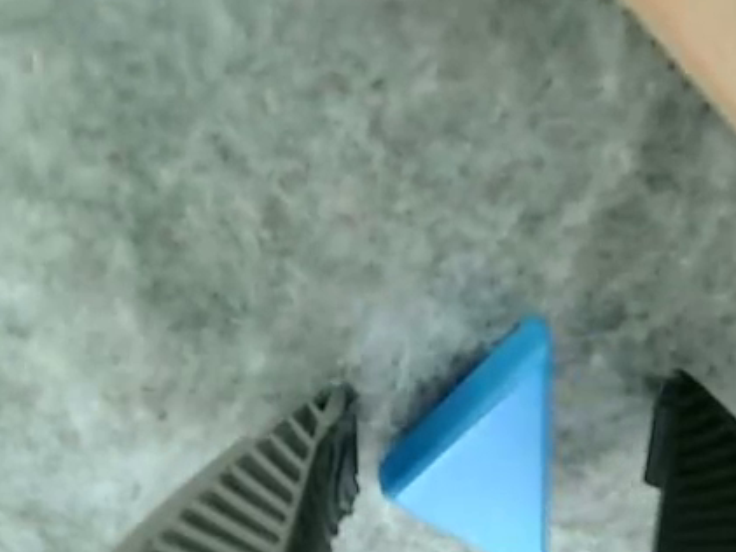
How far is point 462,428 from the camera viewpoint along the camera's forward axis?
10.9 centimetres

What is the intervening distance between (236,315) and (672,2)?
6.5cm

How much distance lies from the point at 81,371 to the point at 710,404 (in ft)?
0.285

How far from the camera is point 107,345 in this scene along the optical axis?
4.28 inches

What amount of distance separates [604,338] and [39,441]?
0.083 m

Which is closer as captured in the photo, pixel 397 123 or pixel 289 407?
pixel 397 123

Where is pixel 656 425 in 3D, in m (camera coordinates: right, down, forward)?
(0.041, 0.021, 0.109)

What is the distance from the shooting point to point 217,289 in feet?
0.344

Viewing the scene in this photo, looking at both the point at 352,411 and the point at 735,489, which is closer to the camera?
the point at 735,489

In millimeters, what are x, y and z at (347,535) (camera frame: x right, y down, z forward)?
(-4, 44, 132)

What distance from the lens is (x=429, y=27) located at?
0.088m

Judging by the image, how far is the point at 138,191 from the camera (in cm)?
9.7

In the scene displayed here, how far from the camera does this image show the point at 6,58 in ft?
0.291

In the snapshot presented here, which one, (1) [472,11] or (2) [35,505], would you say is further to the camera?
(2) [35,505]

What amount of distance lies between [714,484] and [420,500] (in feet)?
0.137

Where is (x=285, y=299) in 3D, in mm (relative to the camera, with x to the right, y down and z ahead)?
(-11, 3, 106)

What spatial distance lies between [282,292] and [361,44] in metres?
0.034

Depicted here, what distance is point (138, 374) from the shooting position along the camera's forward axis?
11.1cm

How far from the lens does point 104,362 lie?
0.361 ft

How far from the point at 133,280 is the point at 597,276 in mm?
61

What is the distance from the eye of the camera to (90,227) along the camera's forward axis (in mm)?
100
